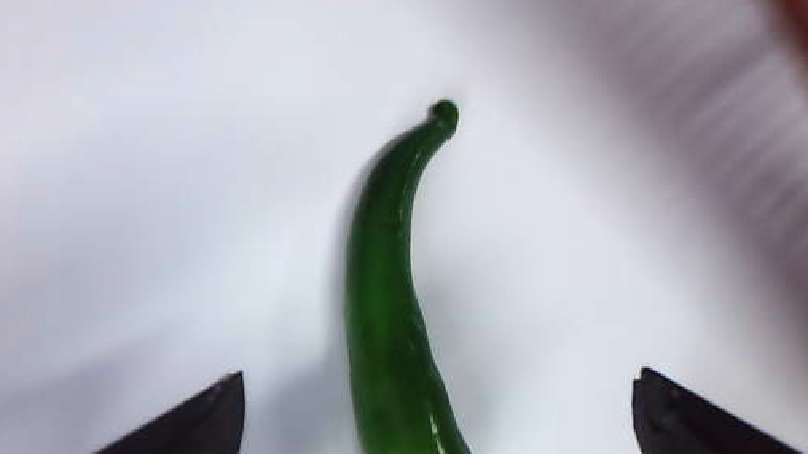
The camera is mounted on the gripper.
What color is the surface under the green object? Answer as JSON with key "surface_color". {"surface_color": "white"}
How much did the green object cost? I can't tell its price from a photo.
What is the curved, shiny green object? A green chili pepper
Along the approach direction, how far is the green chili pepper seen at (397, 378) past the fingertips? Around 77 mm forward.
